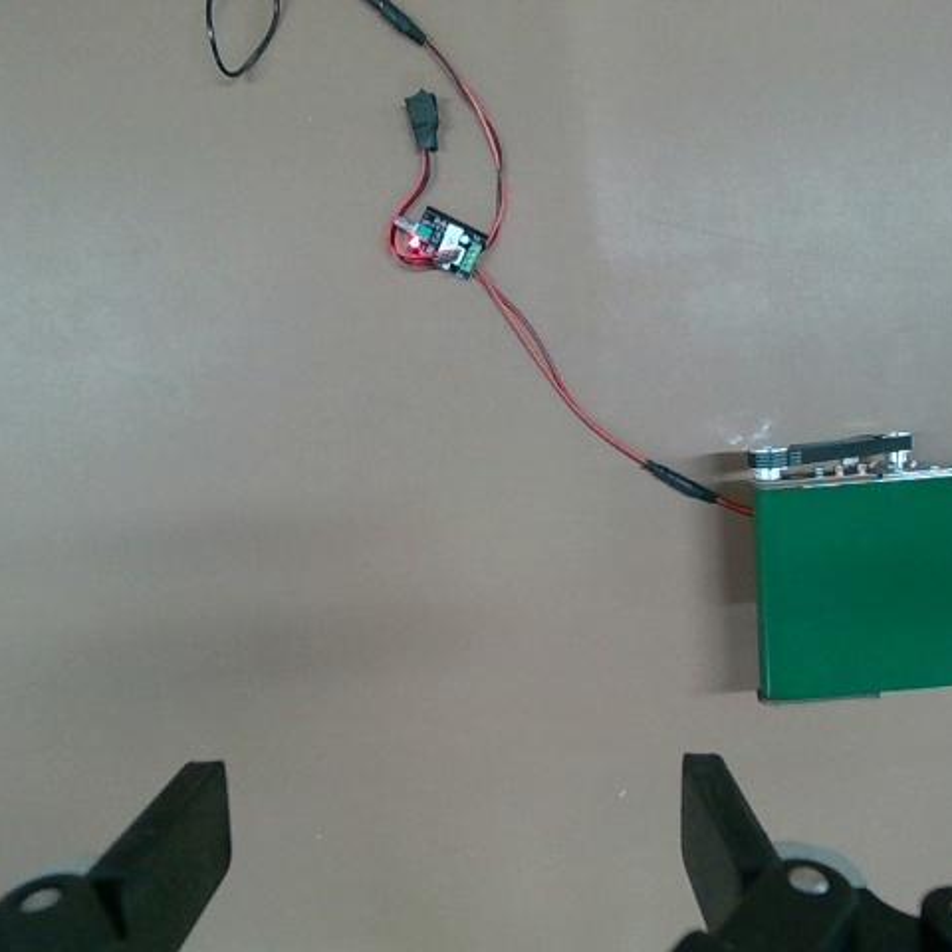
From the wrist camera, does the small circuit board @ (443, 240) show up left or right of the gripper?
left
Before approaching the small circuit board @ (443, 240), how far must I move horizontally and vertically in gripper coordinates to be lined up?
3.6 centimeters left and 20.1 centimeters up
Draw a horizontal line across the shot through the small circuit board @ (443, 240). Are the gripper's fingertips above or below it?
below
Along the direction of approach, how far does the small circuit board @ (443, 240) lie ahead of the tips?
40.1 centimeters
